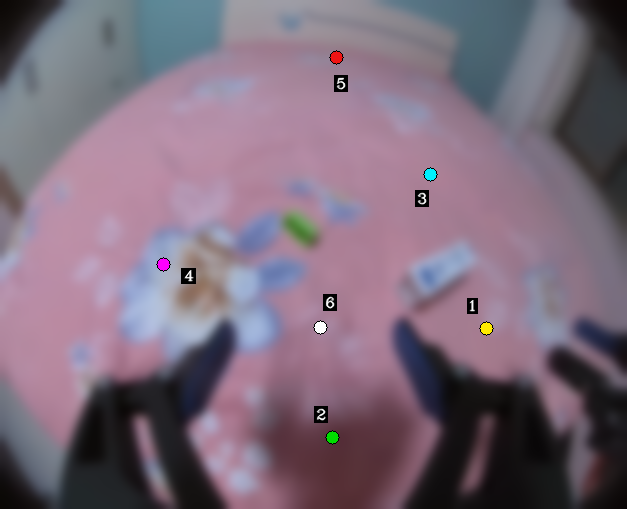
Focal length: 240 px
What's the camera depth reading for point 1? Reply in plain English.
Roughly 10.4 inches.

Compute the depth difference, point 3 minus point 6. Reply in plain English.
Just about 7.5 inches.

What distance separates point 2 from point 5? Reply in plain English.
approx 62.8 inches

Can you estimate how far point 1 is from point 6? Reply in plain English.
About 9.2 inches.

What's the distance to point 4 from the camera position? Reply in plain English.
10.2 inches from the camera.

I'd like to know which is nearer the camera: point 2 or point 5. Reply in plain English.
Point 2 is closest.

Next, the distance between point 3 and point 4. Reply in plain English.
That's roughly 19.5 inches.

